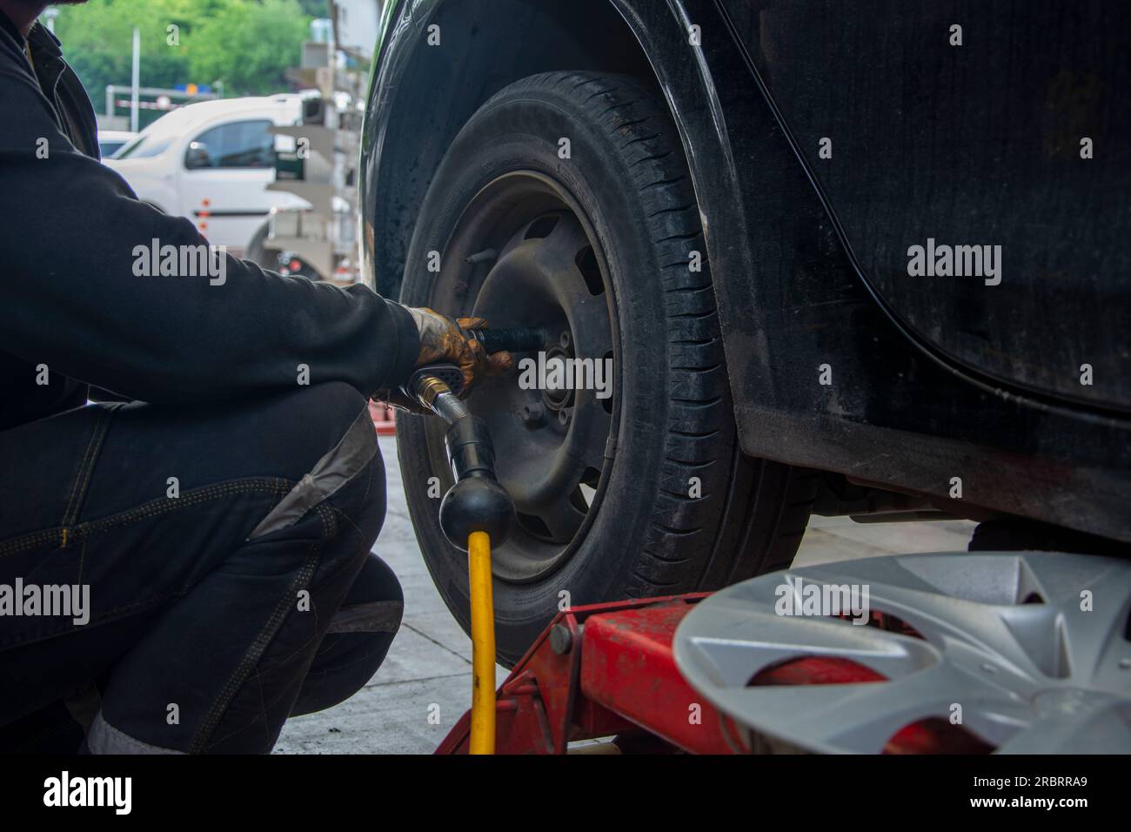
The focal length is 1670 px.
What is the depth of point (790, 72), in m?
1.46
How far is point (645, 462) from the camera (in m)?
1.61
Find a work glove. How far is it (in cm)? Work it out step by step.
Location: (448, 351)
Edge pixels: (373, 394), (485, 326)
Span in the image = √((485 − 373)² + (394 − 326)²) = 131 px
Real span ≈ 14.1 cm
Depth = focal length × real span / span in the image = 1670 × 14.1 / 131 = 179.7 cm
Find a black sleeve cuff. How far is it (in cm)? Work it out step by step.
Location: (403, 345)
Edge pixels: (402, 383), (404, 307)
Span in the image = √((404 − 402)² + (383 − 307)²) = 76 px
Real span ≈ 7.8 cm
Depth = focal length × real span / span in the image = 1670 × 7.8 / 76 = 171.4 cm
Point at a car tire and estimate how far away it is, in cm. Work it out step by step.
Location: (655, 352)
Edge pixels: (542, 76), (641, 597)
Span in the image = √((641 − 542)² + (597 − 76)²) = 530 px
Real span ≈ 52.7 cm
Depth = focal length × real span / span in the image = 1670 × 52.7 / 530 = 166.1 cm
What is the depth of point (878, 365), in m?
1.41
